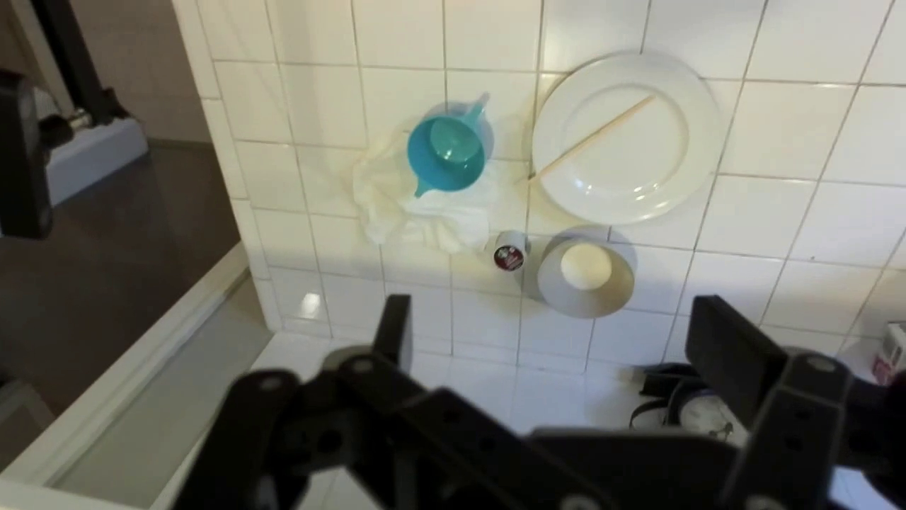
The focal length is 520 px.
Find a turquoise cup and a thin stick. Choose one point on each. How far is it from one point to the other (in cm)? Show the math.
Turquoise cup: at (448, 153), depth ≈ 68.0 cm
Thin stick: at (640, 105), depth ≈ 59.3 cm
Gap across the image ≈ 22.3 cm
Depth gap = 68.0 - 59.3 = 8.7 cm
Total distance = √(gap across the image² + depth gap²) = √(22.3² + 8.7²) = 23.9 cm
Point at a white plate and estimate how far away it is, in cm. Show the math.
Position in the image: (627, 179)
Edges: (600, 60), (652, 217)
Apparent span = √((652 - 600)² + (217 - 60)²) = 165 px
Real span ≈ 20.4 cm
Distance = focal length × real span / apparent span = 520 × 20.4 / 165 = 64.3 cm
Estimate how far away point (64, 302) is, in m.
1.910
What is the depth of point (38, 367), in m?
1.881
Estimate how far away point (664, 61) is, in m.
0.565
